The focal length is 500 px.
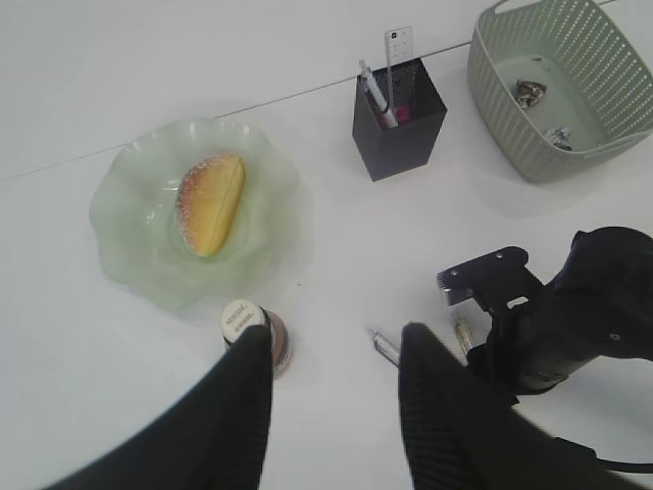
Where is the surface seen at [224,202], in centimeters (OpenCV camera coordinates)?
(-10.8, -2.7, 53.0)

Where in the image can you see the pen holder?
(401, 117)

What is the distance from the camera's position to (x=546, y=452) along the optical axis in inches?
2.73

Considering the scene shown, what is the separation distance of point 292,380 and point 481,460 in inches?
18.22

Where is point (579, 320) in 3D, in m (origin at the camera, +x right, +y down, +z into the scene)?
(0.158, 0.057, 0.317)

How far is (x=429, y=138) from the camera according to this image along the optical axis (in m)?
0.540

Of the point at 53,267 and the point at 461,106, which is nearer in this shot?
the point at 53,267

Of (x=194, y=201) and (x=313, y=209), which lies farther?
(x=313, y=209)

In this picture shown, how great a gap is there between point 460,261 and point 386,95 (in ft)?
0.660

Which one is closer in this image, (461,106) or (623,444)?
(623,444)

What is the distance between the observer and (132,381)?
51.0 centimetres

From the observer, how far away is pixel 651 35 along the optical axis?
0.683 metres

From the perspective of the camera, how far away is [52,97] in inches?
25.44

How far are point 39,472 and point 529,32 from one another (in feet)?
2.396

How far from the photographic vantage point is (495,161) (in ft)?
1.991

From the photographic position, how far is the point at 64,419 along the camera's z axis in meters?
0.497

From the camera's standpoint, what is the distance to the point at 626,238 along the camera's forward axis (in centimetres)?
30.0

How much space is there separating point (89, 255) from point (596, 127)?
615 millimetres
